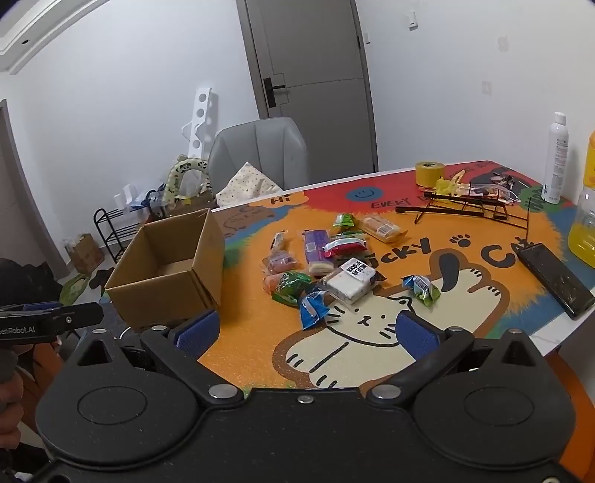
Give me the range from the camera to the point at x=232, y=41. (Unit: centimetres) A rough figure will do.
158 cm
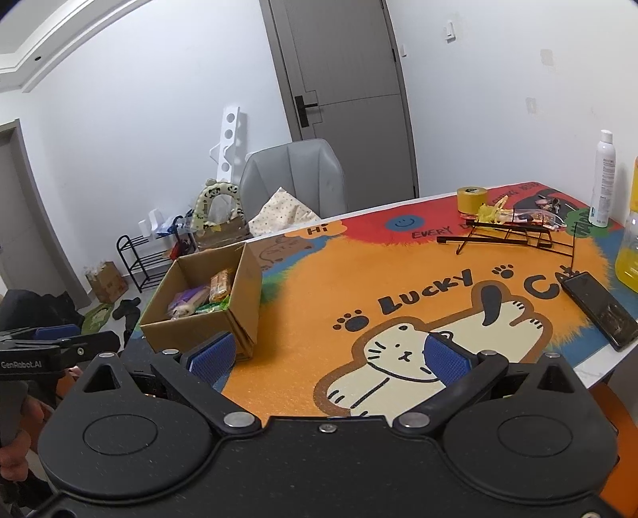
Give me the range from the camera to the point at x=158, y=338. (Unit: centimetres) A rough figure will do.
37 cm
